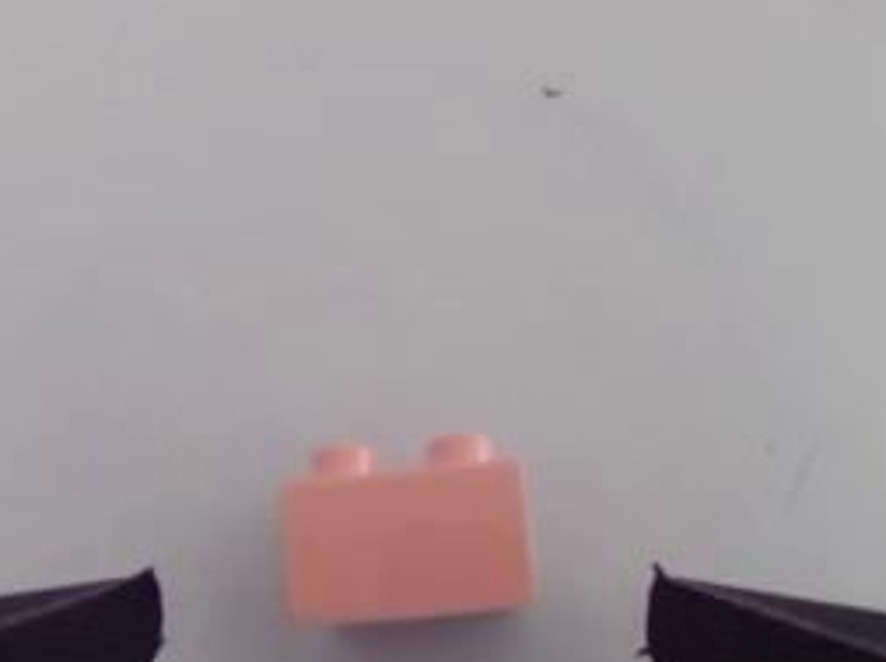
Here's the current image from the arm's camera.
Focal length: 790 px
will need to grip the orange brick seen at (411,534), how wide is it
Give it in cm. About 1.9 cm.
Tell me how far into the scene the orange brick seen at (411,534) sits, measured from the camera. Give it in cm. I'd say 9.9 cm.
